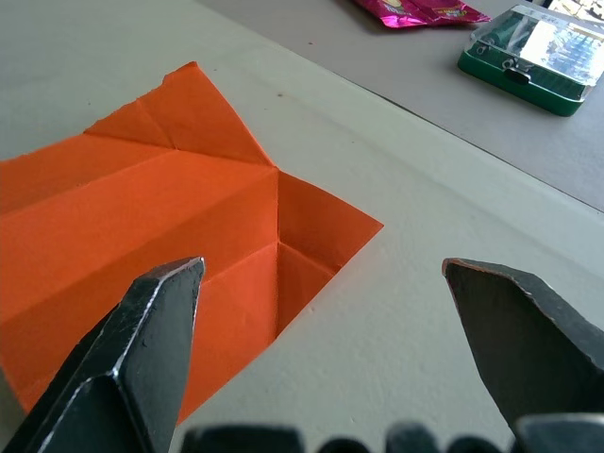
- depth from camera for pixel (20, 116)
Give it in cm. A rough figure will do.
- ~20 cm
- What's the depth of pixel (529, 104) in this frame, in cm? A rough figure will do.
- ~29 cm
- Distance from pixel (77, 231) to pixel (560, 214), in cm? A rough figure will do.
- ~25 cm
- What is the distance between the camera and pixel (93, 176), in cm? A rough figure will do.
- ~17 cm
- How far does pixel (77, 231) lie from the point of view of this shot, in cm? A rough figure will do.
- ~15 cm
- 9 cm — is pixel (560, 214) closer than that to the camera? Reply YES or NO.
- NO
